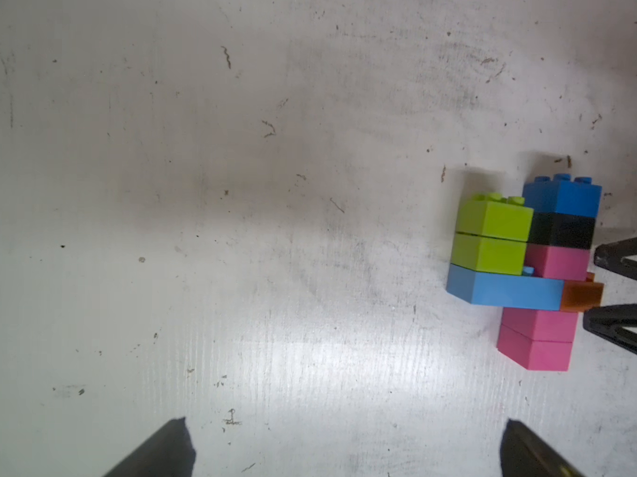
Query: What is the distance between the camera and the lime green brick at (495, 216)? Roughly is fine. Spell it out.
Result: seven inches
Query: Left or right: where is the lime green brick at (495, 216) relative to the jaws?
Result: right
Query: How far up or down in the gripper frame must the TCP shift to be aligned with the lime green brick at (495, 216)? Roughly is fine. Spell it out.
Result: up one inch
